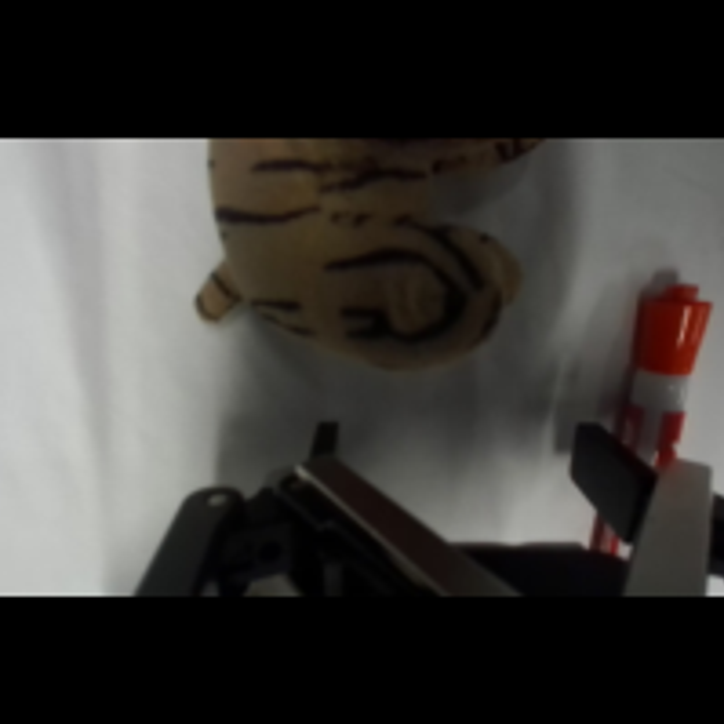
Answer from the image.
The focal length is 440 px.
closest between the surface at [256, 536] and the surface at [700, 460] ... the surface at [256, 536]
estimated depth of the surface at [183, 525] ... 9.1 cm
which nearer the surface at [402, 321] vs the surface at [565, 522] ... the surface at [402, 321]
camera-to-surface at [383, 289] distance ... 7.9 cm
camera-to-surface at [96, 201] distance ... 14.1 cm
